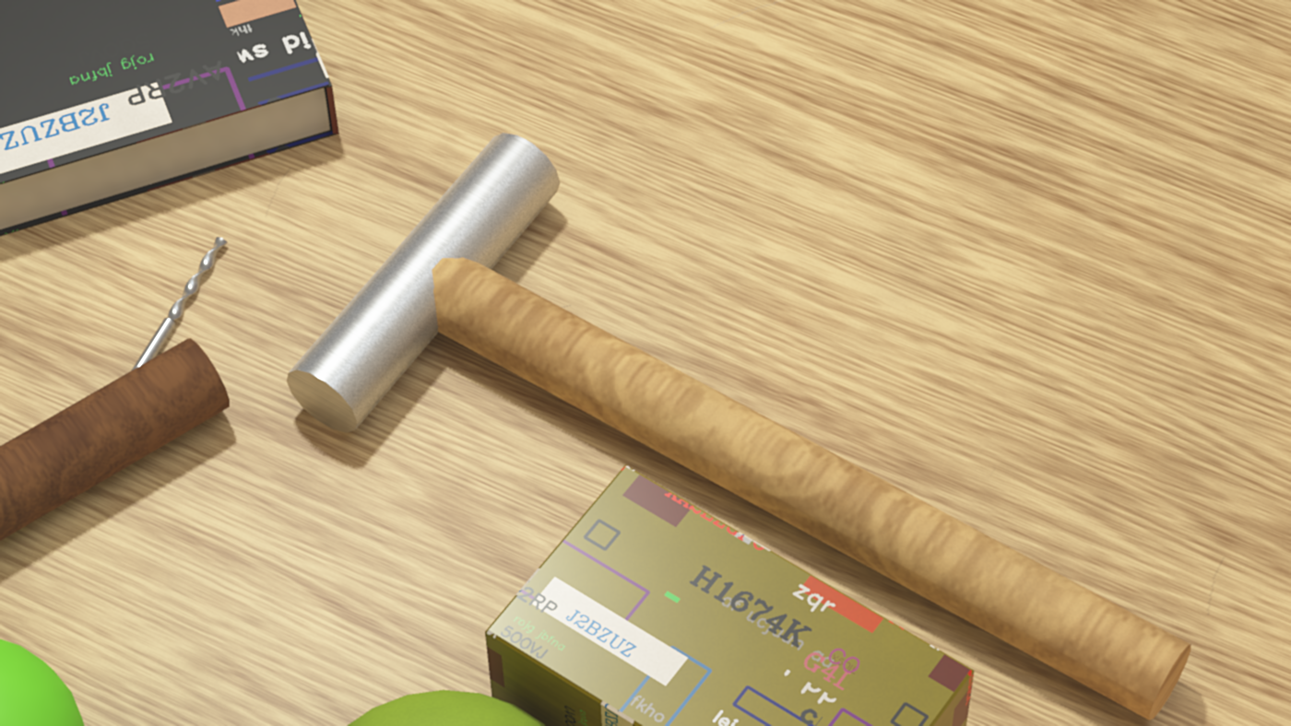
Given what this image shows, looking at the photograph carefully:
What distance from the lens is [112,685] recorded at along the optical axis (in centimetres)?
95.2

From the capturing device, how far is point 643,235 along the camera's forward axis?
1044 millimetres

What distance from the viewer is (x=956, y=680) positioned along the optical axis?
2.835ft

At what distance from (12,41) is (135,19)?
40mm

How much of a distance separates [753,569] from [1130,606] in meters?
0.140

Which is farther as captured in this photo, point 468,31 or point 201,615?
point 468,31

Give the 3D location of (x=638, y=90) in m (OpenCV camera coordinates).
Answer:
(-0.002, -0.091, 1.078)

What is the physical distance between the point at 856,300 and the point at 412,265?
14.1cm

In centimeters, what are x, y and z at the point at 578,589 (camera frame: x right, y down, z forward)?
(-1.8, 6.2, 88.2)

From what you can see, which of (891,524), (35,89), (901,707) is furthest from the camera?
(35,89)

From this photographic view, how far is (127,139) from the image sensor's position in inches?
40.76

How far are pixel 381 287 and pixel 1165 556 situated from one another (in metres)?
0.253

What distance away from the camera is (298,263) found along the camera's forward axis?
103.9 cm

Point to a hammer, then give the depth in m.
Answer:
(702,430), 0.972 m

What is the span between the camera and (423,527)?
0.982 metres

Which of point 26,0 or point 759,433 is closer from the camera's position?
point 759,433

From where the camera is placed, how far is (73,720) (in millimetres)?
898

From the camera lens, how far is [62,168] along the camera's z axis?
1.035 meters
